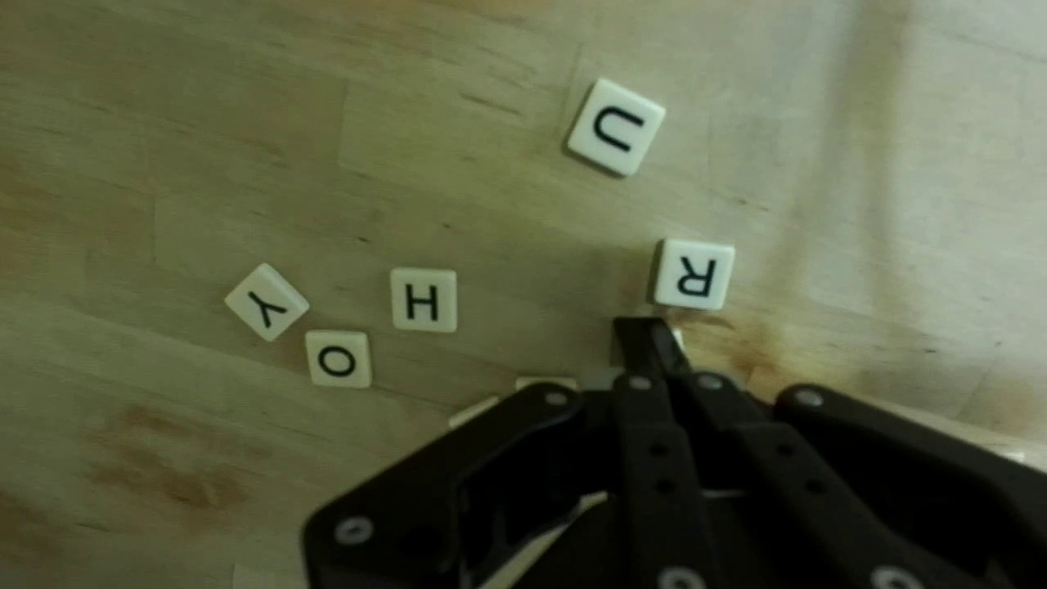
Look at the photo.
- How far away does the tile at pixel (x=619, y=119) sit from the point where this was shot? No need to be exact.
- 6 in.
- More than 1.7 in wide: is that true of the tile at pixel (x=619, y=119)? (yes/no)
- No.
